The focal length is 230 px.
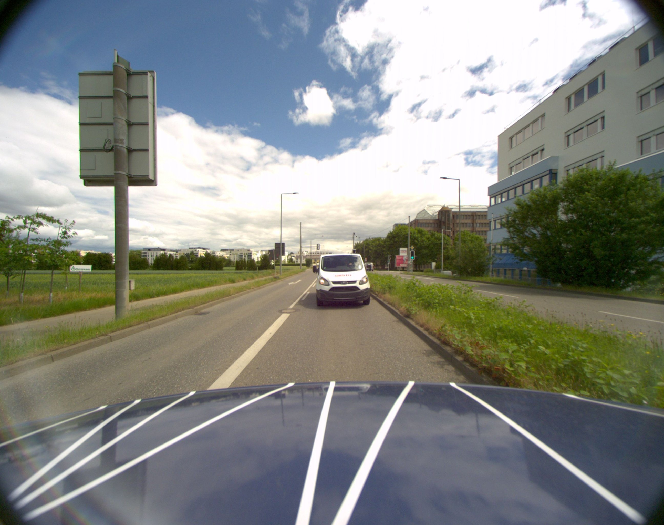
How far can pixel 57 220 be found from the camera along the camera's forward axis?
14040 mm

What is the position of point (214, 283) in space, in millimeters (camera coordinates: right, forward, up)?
(-12999, 25415, -1959)

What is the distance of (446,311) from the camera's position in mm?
5805

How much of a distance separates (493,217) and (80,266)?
45.8 metres

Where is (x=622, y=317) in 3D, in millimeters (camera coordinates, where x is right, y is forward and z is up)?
(8516, 6870, -1532)

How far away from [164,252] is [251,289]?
2636 inches

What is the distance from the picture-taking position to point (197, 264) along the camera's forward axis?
213 feet

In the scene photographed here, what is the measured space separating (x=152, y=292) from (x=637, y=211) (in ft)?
85.9

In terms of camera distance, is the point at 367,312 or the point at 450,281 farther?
the point at 450,281

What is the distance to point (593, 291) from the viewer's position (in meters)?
10.8

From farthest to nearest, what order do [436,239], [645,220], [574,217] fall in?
[436,239] > [574,217] > [645,220]

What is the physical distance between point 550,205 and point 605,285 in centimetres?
451

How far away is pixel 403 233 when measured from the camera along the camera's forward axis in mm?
69178

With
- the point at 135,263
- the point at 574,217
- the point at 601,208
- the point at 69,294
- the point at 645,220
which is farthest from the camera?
the point at 135,263

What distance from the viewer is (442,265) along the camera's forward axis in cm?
4284

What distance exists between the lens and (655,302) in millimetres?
8392

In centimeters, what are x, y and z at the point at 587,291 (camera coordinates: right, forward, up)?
(1205, 1106, -125)

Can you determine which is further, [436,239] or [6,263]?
[436,239]

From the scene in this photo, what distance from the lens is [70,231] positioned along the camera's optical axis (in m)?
13.5

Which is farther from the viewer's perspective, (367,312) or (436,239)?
(436,239)

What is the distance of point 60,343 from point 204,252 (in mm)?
67886

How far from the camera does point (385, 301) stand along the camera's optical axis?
8571mm

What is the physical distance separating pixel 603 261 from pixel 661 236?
183 centimetres
